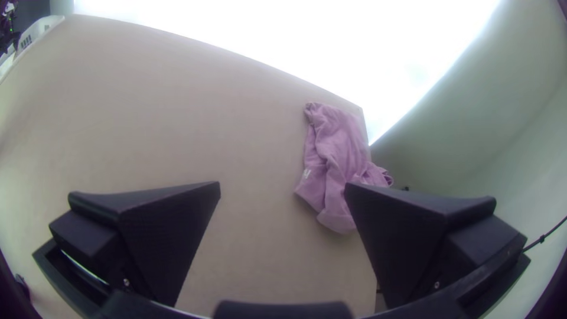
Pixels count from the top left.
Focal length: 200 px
### What's the z-distance of the mauve garment seen at <333, 153> from the camera?
Approximately 36.1 centimeters

### What's the z-distance of pixel <169, 168> from the camera?
Approximately 26.7 centimeters

### What's the z-distance of pixel <127, 114> from the camera?
Approximately 28.1 centimeters

### What's the z-distance of pixel <150, 146> from the camera?
Approximately 27.3 centimeters

### What's the z-distance of pixel <200, 55> from the camera?
Approximately 44.5 centimeters

### What's the z-distance of pixel <422, 34> from the camera?
Approximately 51.6 centimeters

### Could you estimate how far pixel <264, 273> is from the camera?
Approximately 23.0 centimeters

### Compute the depth of pixel <298, 226> in camera coordinates.
Approximately 29.3 centimeters

